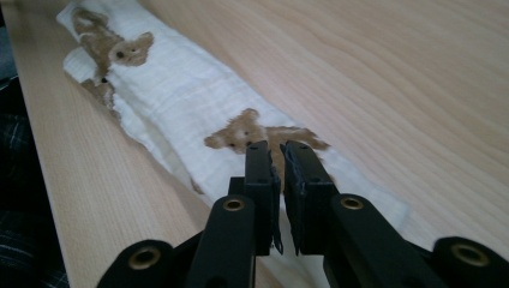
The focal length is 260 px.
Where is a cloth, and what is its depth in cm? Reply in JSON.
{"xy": [187, 109], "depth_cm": 16.0}
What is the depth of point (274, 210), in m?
0.08
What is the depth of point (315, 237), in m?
0.08
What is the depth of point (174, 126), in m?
0.15
